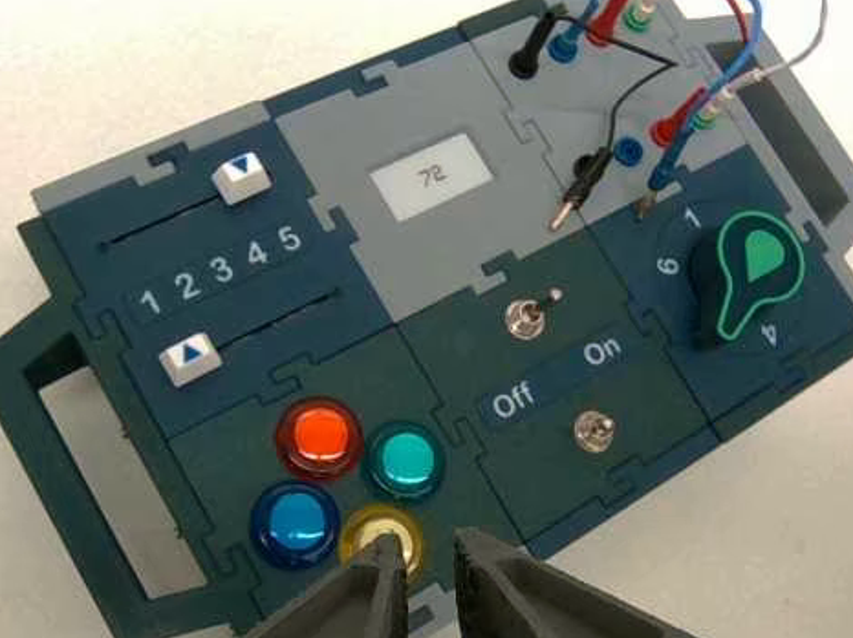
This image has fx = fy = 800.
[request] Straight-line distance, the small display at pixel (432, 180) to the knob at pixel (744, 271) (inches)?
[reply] 5.3 in
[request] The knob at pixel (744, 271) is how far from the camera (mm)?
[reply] 327 mm
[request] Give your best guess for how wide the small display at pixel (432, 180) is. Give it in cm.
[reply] 2.5 cm
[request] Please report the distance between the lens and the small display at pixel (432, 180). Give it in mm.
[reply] 332 mm
